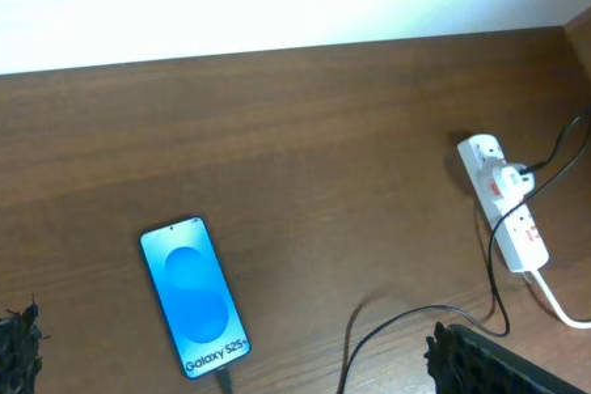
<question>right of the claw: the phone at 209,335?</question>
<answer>no</answer>
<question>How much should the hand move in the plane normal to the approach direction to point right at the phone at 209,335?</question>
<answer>36 mm to the left and 255 mm down</answer>
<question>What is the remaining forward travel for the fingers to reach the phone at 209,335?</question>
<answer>261 mm</answer>
